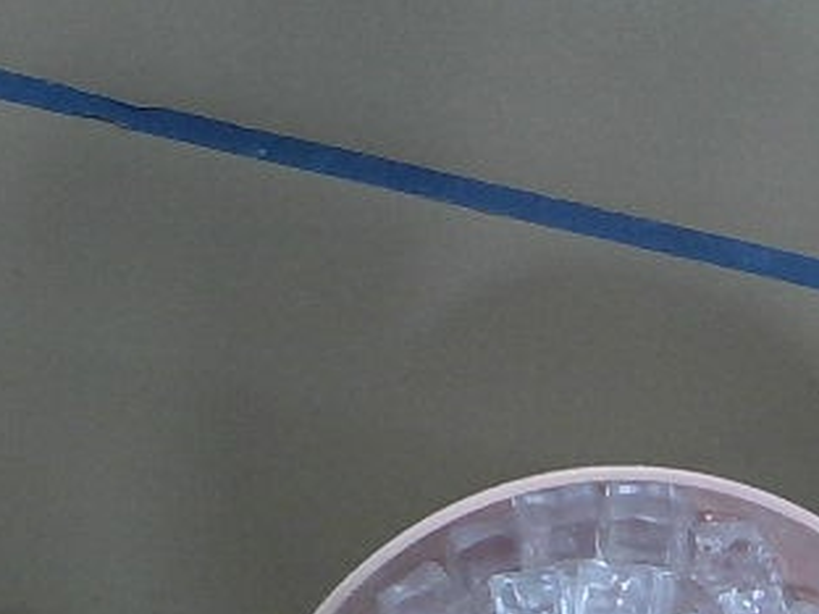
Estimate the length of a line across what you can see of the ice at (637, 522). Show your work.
Real size ≈ 2.5 cm
Edge pixels: (603, 518), (689, 529)
Size in the image = √((689 - 603)² + (529 - 518)²) = 87 px
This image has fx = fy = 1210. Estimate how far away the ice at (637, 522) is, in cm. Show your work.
Distance from the camera = focal length · real size / size in the image = 1210 · 2.5 / 87 = 34.8 cm
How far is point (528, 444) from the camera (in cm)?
40.5
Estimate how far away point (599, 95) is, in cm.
40.9
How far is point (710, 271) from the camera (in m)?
0.406
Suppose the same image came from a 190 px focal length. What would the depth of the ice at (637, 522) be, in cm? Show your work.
Distance from the camera = focal length · real size / size in the image = 190 · 2.5 / 87 = 5.5 cm
